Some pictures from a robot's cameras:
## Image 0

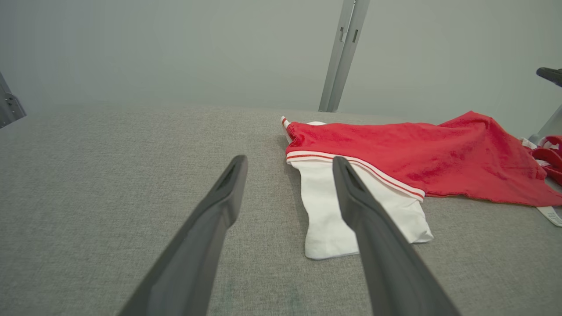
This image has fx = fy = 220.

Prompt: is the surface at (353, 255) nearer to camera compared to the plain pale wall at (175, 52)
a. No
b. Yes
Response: b. Yes

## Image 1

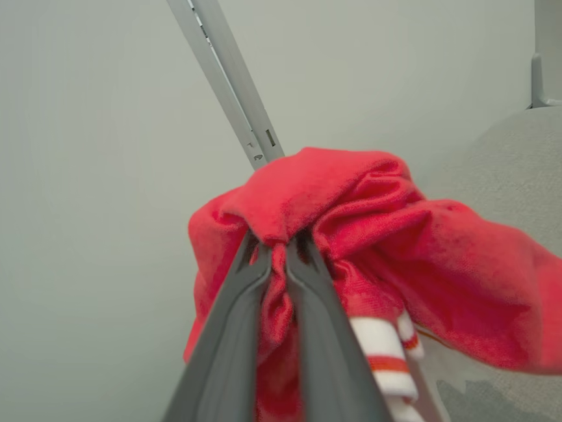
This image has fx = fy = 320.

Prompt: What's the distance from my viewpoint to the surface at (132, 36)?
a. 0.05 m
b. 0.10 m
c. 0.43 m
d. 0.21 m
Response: c. 0.43 m

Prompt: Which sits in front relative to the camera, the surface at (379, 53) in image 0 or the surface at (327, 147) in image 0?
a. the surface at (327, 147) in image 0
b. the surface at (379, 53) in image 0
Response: a. the surface at (327, 147) in image 0

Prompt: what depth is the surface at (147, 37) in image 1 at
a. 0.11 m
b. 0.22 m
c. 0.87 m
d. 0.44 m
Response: d. 0.44 m

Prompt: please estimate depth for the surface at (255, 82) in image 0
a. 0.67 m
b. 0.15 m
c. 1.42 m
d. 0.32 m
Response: a. 0.67 m

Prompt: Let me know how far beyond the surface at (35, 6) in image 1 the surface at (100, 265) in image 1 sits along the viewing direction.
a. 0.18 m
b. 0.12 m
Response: b. 0.12 m

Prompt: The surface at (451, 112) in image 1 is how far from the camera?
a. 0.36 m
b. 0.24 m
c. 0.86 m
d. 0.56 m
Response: c. 0.86 m

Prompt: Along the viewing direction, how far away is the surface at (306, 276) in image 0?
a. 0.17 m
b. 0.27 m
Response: a. 0.17 m

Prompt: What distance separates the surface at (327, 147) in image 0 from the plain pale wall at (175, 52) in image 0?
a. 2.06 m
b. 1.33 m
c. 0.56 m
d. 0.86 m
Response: c. 0.56 m

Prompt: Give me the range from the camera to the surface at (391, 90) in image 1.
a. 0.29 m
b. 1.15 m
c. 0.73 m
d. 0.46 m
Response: c. 0.73 m

